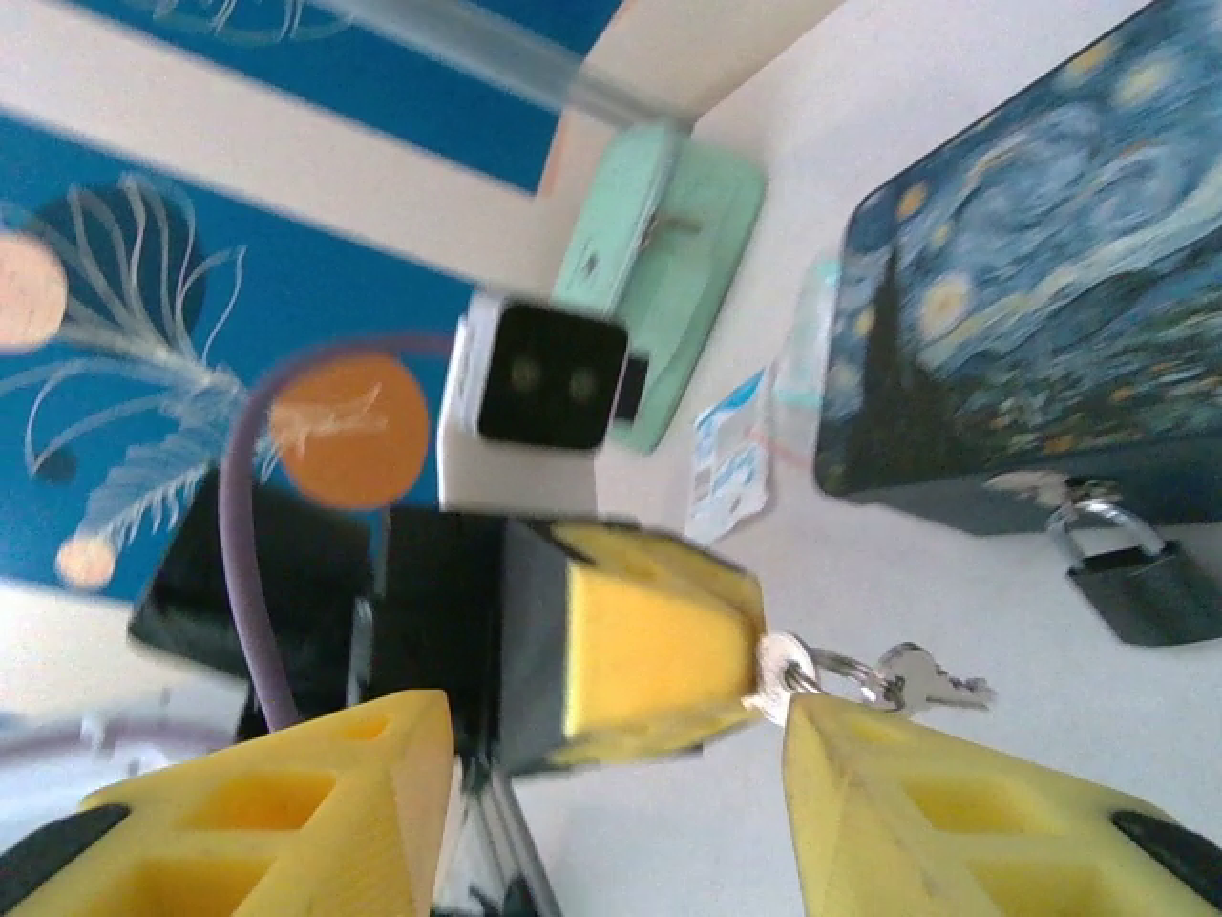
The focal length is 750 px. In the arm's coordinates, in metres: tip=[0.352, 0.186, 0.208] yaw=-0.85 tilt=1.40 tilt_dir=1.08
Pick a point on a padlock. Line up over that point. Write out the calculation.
Padlock: at (1146, 587)
Where the gripper would land: right of the picture
Gap right in the picture ~ -0.014 m
Gap up in the picture ~ 0.073 m
Picture right, in the arm's axes = (cos(yaw), sin(yaw)) = (cos(-0.85), sin(-0.85)) = (0.660, -0.751)
Picture up, in the arm's axes = (-sin(yaw), cos(yaw)) = (0.751, 0.660)
Move = gap right * picture right + gap up * picture up = -0.014 * (0.660, -0.751) + 0.073 * (0.751, 0.660) = (0.046, 0.059) m
Target = tip + move = (0.352, 0.186) + (0.046, 0.059) = (0.398, 0.245) m
Distance to move = sqrt(0.046**2 + 0.059**2) = 0.075 m
Lined up before moving (within 0.02 m)? 0.075 >= 0.02, so no
